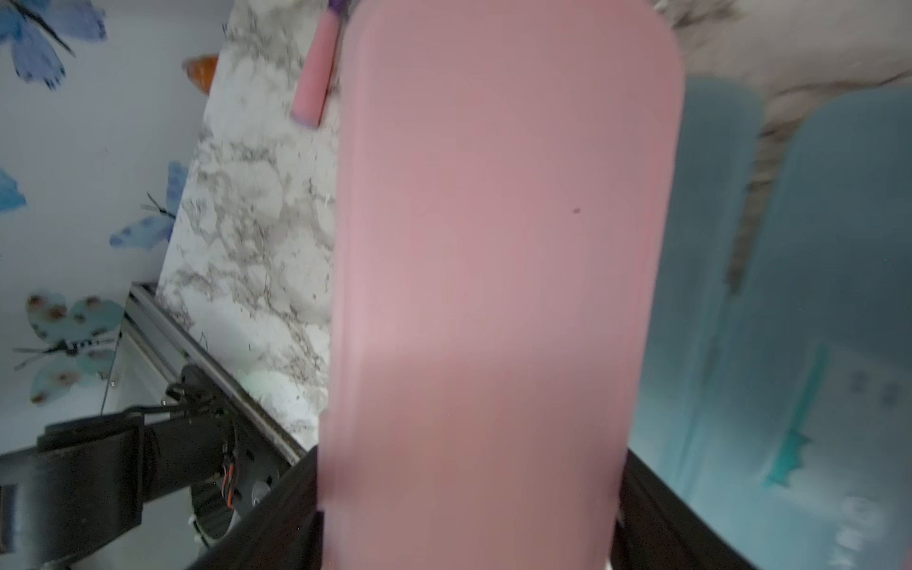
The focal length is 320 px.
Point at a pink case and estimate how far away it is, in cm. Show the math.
Position in the image: (511, 105)
Endpoints: (335, 275), (652, 294)
Span in pixels = √((652 − 335)² + (294 − 275)²) = 318 px
Physical span ≈ 6.7 cm
Depth = focal length × physical span / span in pixels = 320 × 6.7 / 318 = 6.7 cm
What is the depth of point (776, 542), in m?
0.150
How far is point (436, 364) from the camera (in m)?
0.066
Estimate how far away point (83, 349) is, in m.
0.451
